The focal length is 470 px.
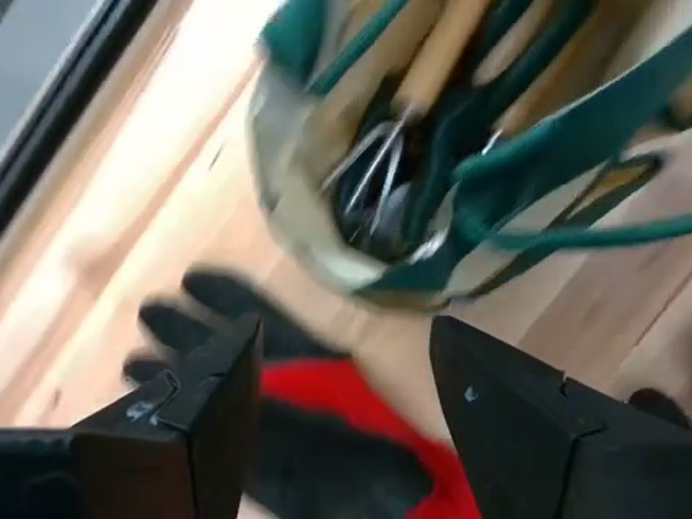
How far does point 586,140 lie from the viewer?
5.24 inches

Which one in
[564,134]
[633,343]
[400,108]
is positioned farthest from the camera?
[633,343]

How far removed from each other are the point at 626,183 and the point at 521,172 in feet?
0.120

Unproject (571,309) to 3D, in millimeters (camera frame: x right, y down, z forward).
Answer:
(121, 27, 262)

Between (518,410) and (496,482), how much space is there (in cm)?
1.6

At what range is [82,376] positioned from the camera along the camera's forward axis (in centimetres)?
30.5

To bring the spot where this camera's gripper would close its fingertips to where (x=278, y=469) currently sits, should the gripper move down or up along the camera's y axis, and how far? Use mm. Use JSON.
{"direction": "down", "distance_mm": 99}

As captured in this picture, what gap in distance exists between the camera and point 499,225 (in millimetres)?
149

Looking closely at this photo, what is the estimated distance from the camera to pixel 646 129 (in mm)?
135

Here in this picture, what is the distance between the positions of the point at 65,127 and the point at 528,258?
325 mm

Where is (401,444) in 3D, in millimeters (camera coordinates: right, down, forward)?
(29, 98, 249)

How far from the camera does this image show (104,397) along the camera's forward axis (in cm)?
30.1

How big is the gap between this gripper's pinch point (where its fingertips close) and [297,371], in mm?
159

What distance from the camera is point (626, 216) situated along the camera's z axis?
0.261m

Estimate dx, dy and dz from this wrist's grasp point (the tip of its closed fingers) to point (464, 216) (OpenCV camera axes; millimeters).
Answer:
(36, -33, 38)

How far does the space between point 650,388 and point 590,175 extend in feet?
0.502

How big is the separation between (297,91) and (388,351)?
170mm

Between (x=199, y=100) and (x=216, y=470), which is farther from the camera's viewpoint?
(x=199, y=100)

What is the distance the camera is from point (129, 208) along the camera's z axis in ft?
1.022

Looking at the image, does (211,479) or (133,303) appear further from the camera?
(133,303)

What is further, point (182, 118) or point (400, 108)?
point (182, 118)

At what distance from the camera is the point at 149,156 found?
31.3 centimetres

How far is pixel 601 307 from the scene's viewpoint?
0.260m

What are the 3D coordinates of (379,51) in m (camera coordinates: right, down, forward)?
(0.011, -0.067, 0.151)

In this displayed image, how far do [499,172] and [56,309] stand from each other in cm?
31.1

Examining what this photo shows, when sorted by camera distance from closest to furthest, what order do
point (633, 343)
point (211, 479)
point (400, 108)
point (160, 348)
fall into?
1. point (211, 479)
2. point (400, 108)
3. point (633, 343)
4. point (160, 348)

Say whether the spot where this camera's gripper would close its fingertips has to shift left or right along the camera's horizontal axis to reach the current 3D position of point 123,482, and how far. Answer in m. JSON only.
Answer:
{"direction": "left", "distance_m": 0.021}
